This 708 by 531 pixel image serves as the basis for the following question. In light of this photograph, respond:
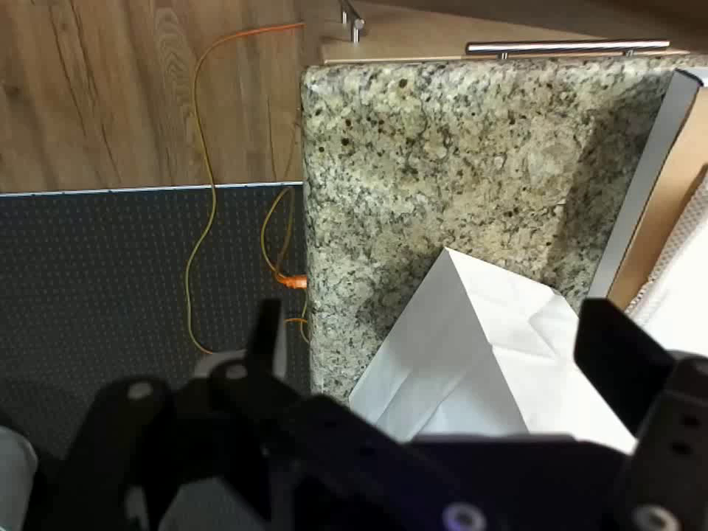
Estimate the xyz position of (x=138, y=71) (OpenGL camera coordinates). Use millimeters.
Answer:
(-451, 406, -1114)

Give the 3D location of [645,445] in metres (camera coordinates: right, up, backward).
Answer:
(0.046, -0.029, -0.088)

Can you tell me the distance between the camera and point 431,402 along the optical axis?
46.5cm

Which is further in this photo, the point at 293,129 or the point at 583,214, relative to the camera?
the point at 293,129

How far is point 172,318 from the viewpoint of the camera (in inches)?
56.79

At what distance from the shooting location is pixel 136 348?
1477 millimetres

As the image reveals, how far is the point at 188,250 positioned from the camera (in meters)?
1.339

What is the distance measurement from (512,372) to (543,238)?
202 mm

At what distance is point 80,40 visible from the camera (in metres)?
1.068

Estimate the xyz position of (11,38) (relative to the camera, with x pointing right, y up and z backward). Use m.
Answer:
(-0.679, 0.449, -1.048)

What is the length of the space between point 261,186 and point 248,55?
0.959ft

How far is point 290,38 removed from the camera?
1.127m

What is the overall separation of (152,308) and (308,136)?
1101mm

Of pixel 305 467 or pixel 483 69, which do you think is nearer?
pixel 305 467

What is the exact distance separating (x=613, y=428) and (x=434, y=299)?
0.617ft

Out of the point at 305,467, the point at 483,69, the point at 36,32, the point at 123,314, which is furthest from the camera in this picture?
the point at 123,314

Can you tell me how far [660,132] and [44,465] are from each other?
6.217 ft

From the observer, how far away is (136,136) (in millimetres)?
1184

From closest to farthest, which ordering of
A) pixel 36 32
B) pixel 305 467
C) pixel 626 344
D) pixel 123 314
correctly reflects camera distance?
pixel 305 467 < pixel 626 344 < pixel 36 32 < pixel 123 314

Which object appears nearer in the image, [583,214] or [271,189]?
[583,214]

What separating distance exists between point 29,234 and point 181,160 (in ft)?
1.338

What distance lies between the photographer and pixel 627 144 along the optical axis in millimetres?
503

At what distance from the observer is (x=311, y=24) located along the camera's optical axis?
1.119m
